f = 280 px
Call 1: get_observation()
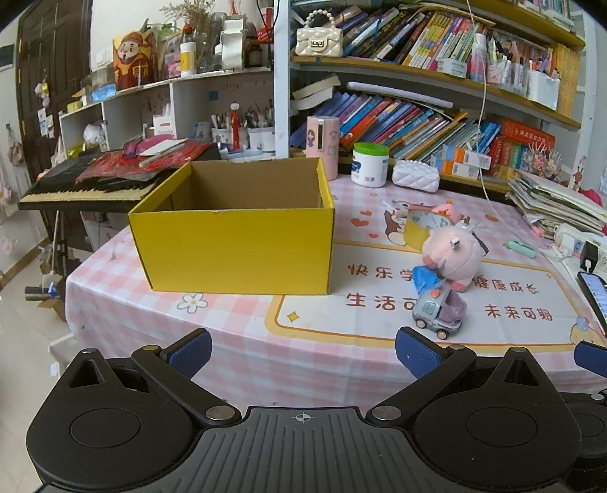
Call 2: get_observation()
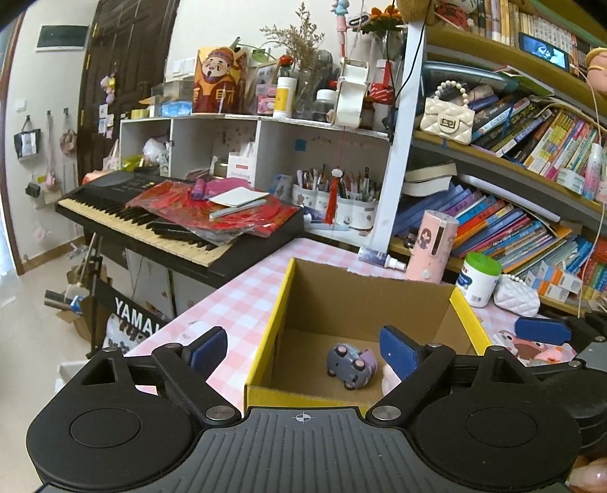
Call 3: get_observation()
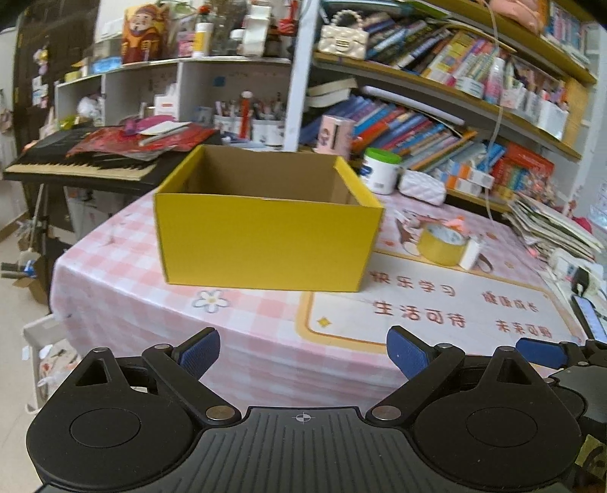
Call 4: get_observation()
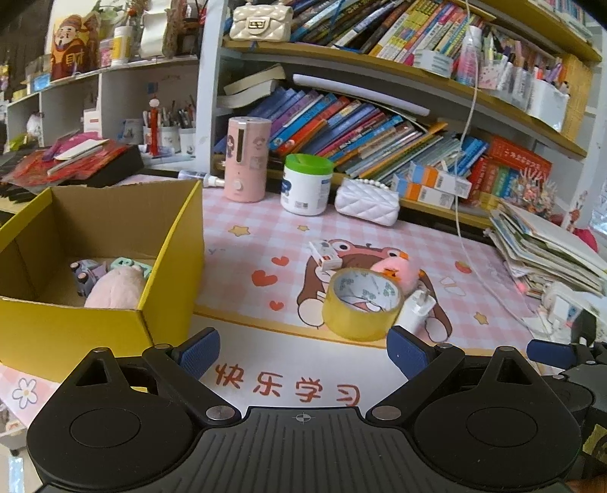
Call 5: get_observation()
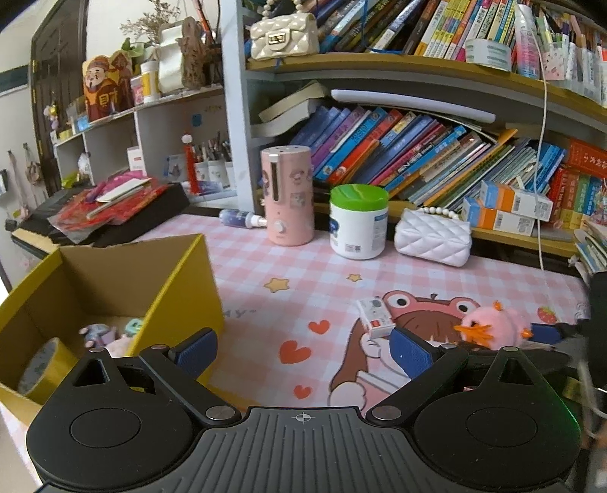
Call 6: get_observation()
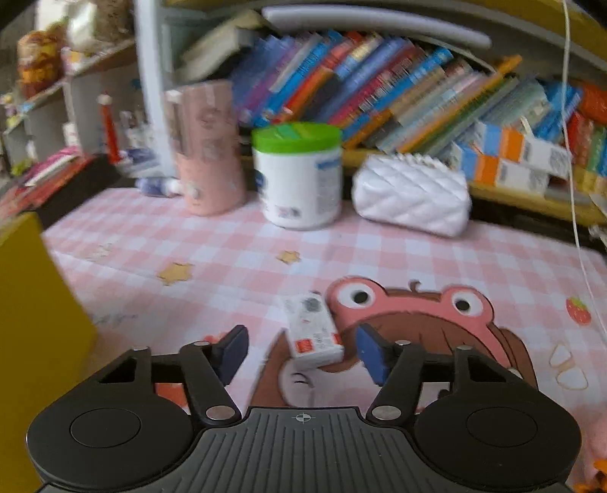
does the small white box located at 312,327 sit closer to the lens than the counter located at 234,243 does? Yes
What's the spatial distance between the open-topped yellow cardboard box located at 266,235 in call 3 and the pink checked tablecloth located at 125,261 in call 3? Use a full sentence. distance from the open-topped yellow cardboard box located at 266,235 in call 3 to the pink checked tablecloth located at 125,261 in call 3 is roughly 21.0 centimeters
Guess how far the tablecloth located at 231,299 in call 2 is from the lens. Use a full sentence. Looking through the camera, the tablecloth located at 231,299 in call 2 is about 46.5 centimeters away.
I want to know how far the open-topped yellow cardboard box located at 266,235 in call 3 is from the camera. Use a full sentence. The depth of the open-topped yellow cardboard box located at 266,235 in call 3 is 29.2 centimeters.
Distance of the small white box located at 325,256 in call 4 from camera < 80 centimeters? Yes
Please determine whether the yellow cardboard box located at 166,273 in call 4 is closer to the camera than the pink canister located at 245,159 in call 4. Yes
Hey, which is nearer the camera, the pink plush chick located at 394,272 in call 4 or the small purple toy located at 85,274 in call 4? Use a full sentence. Between the pink plush chick located at 394,272 in call 4 and the small purple toy located at 85,274 in call 4, the one more in the foreground is the small purple toy.
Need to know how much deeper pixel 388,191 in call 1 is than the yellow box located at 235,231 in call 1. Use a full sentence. The additional distance from the camera to pixel 388,191 in call 1, beyond the yellow box located at 235,231 in call 1, is 37.2 centimeters.
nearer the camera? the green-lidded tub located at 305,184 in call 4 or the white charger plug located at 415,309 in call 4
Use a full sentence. From the camera's viewpoint, the closer of the green-lidded tub located at 305,184 in call 4 and the white charger plug located at 415,309 in call 4 is the white charger plug.
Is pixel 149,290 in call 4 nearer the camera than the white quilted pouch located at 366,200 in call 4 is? Yes
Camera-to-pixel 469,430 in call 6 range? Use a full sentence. From the look of it, pixel 469,430 in call 6 is 4.8 centimeters from the camera.
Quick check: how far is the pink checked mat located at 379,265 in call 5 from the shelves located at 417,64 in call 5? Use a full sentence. Taking depth into account, the pink checked mat located at 379,265 in call 5 and the shelves located at 417,64 in call 5 are 34.4 centimeters apart.
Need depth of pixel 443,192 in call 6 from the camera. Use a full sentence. Looking through the camera, pixel 443,192 in call 6 is about 25.5 centimeters away.
